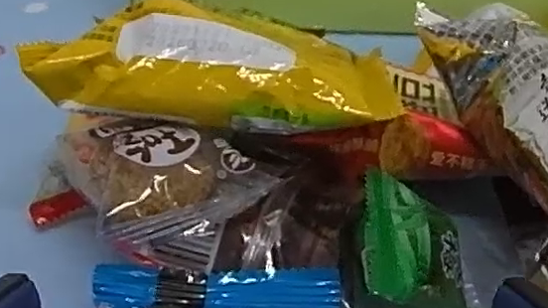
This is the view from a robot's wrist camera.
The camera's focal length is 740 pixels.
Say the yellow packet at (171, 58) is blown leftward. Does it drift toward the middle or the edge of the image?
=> The edge.
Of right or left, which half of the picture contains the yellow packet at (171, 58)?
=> Left.
